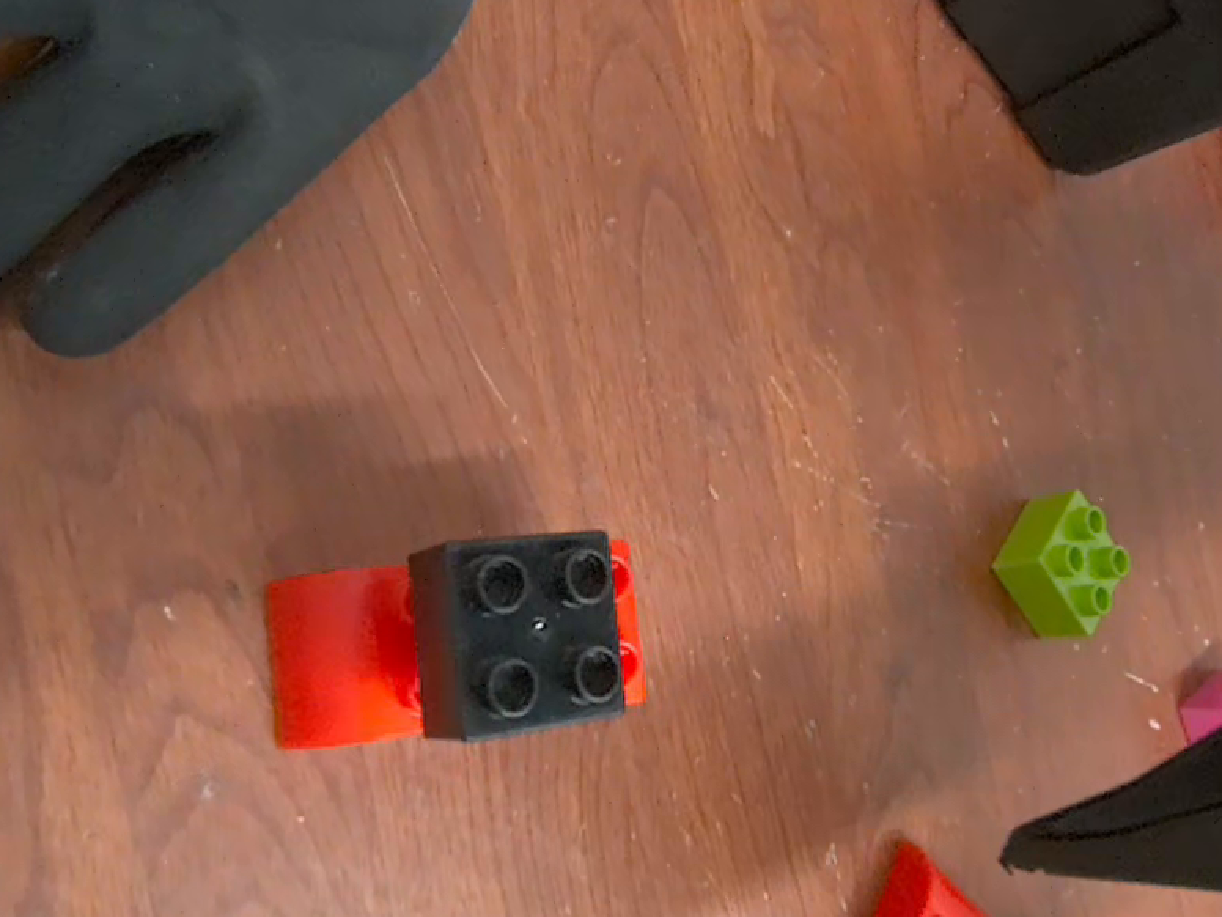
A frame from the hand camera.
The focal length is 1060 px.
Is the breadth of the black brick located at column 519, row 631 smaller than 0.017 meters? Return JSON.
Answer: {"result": false}
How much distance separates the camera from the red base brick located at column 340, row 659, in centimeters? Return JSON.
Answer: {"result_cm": 20.4}
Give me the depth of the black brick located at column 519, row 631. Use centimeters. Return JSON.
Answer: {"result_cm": 18.4}
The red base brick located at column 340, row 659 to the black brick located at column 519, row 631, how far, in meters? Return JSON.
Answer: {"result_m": 0.044}
